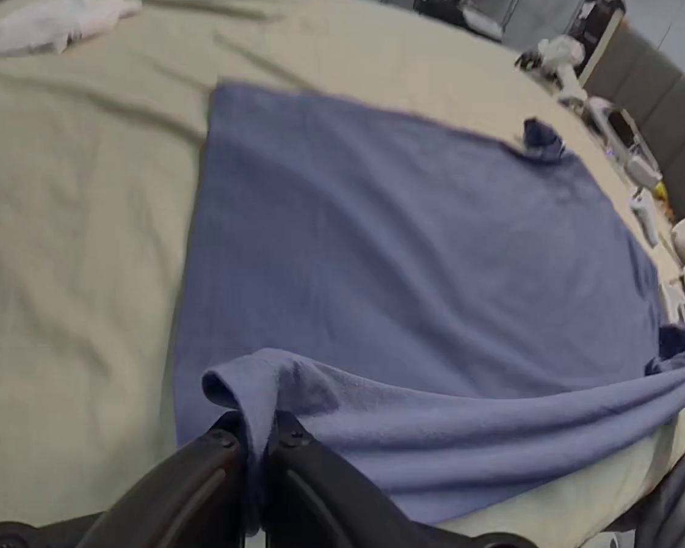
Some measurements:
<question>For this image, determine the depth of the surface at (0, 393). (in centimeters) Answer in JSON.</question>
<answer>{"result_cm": 12}</answer>
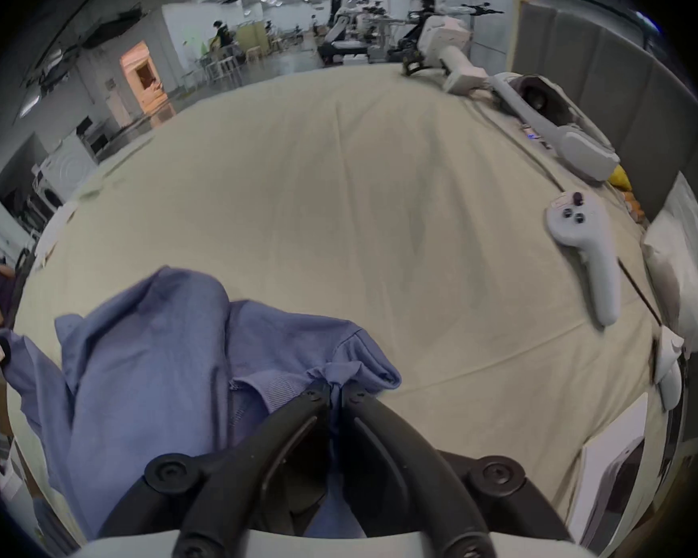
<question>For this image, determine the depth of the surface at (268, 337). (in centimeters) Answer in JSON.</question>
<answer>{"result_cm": 12}</answer>
